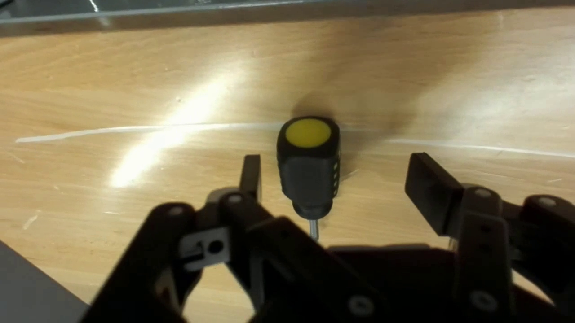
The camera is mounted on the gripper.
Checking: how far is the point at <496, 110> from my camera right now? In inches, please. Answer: 5.9 inches
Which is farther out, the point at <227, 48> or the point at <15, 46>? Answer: The point at <15, 46>
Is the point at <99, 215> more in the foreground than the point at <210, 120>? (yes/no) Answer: No
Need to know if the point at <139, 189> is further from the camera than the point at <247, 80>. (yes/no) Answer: Yes
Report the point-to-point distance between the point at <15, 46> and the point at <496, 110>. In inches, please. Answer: 10.0 inches
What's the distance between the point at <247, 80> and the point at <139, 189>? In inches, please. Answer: 5.4 inches
